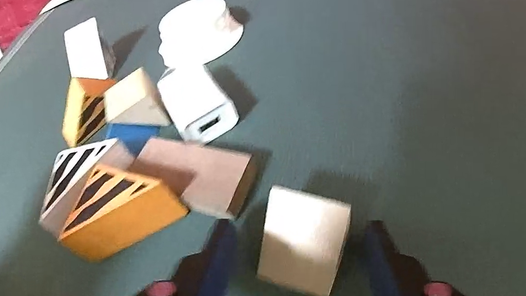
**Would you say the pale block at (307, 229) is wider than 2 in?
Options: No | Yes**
No

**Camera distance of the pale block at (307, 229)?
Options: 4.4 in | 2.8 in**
4.4 in

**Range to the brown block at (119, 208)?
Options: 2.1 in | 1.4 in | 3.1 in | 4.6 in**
4.6 in

